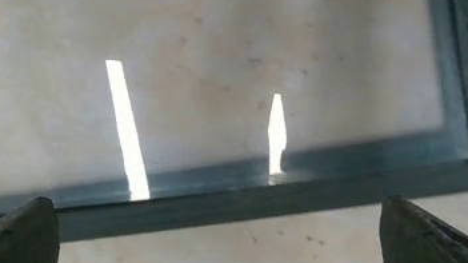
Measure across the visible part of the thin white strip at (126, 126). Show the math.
Actual span ≈ 6.4 cm
Edge pixels: (113, 60), (141, 199)
Apparent span = √((141 − 113)² + (199 − 60)²) = 142 px
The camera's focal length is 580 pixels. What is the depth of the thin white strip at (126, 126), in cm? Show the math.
Distance from the camera = focal length × actual span / apparent span = 580 × 6.4 / 142 = 26.1 cm
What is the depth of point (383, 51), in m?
0.221
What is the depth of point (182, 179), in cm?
25.6
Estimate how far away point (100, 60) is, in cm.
24.6
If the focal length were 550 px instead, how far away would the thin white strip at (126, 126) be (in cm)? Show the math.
Distance from the camera = focal length × actual span / apparent span = 550 × 6.4 / 142 = 24.8 cm
